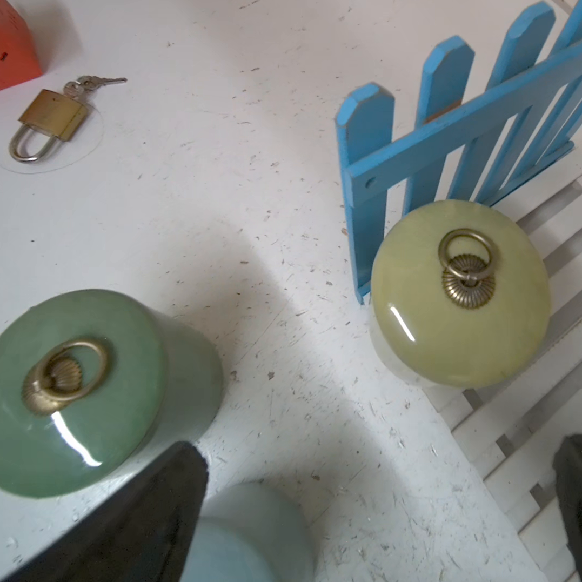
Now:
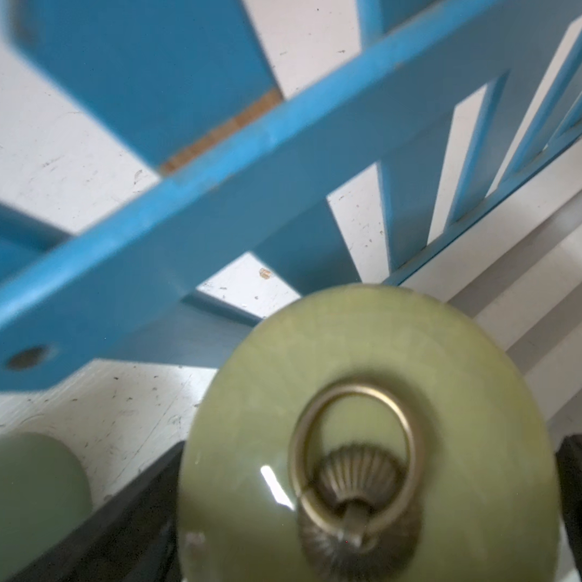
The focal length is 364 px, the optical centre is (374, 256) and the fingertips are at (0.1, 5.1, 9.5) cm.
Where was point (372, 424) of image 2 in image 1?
[472, 248]
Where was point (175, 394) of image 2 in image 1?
[282, 306]
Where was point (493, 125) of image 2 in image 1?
[514, 140]
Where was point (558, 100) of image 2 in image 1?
[547, 132]
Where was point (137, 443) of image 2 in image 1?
[254, 337]
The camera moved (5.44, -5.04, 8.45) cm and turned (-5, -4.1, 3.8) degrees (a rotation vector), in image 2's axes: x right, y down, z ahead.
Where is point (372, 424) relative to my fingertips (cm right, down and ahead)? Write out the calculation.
Same point in image 1: (472, 248)
Lens distortion: small
With the camera's turn undone = (472, 248) rotated by (5, 4.1, -3.8) degrees = (499, 208)
Shift in y = 208 - 424 = -216 px
Pixels from centre = 208 - 256 = -48 px
Depth = (focal length * move down - pixels from centre * move ahead) / shift = (364 * (-5.04) - (-48) * 8.45) / (-216) = (-1834.56 - (-405.6)) / (-216) = -1428.96 / (-216) = 6.6 cm
Right of the camera: about 0.0 cm
Down from the camera: about 2.8 cm
From the fingertips = (right, down, depth) - fingertips = (0.0, 2.8, 6.6) - (0.1, 5.1, 9.5) = (-0.1, -2.3, -2.9) cm
Between the fingers? no
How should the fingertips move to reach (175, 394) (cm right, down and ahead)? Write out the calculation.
Same point in image 1: (282, 306)
Lens distortion: small
With the camera's turn undone = (282, 306) rotated by (5, 4.1, -3.8) degrees = (312, 278)
Shift in x = 312 - 175 = 137 px
Pixels from centre = 312 - 374 = -62 px
Depth = (focal length * move right - pixels from centre * move ahead) / shift = (364 * 5.44 - (-62) * 8.45) / 137 = (1980.16 - (-523.9)) / 137 = 2504.06 / 137 = 18.3 cm
Right of the camera: about -10.1 cm
Down from the camera: about 6.5 cm
From the fingertips = (right, down, depth) - fingertips = (-10.1, 6.5, 18.3) - (0.1, 5.1, 9.5) = (-10.2, 1.4, 8.8) cm
Between the fingers? no
